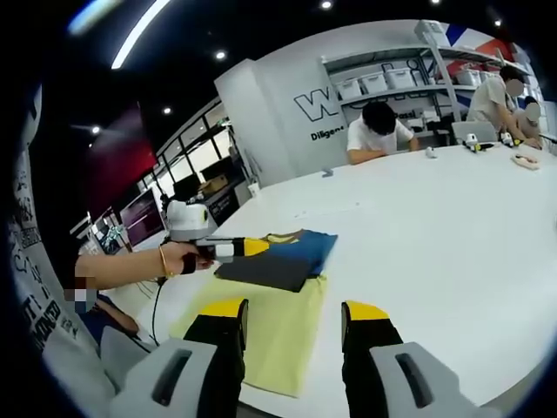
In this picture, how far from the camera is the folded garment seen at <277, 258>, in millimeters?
486 millimeters, roughly.

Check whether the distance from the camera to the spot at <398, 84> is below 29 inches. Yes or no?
No

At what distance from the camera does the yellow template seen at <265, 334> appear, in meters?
The camera is 0.283 meters from the yellow template seen at <265, 334>.

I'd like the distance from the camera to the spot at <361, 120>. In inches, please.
42.7 inches or so.

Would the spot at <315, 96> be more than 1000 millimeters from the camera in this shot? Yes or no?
Yes

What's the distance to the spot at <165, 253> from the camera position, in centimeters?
27.1 centimeters or so.

